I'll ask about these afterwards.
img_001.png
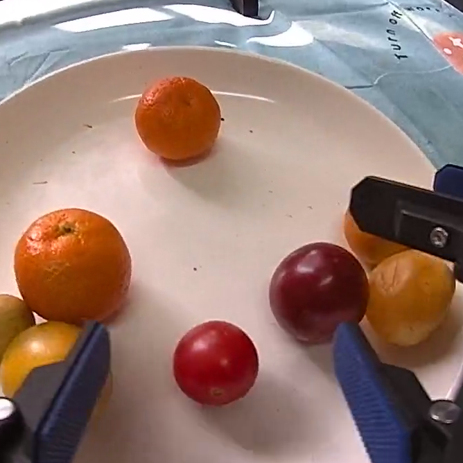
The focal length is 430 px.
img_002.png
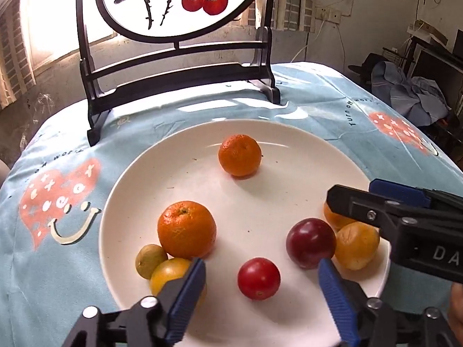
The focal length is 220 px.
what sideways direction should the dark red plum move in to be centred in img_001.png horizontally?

left

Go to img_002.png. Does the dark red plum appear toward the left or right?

right

